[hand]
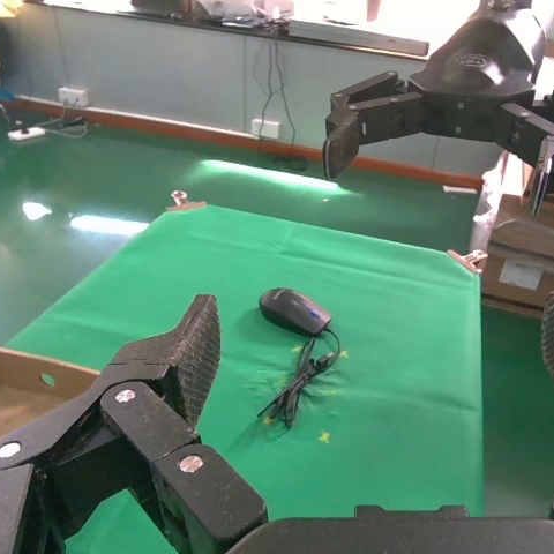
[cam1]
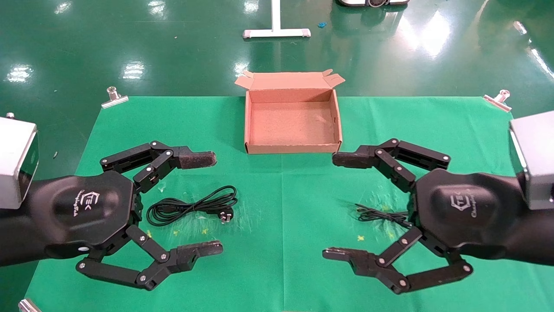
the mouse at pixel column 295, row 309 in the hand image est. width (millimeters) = 52
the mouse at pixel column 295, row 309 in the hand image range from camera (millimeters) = 700
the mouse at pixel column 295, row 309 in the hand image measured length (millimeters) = 103
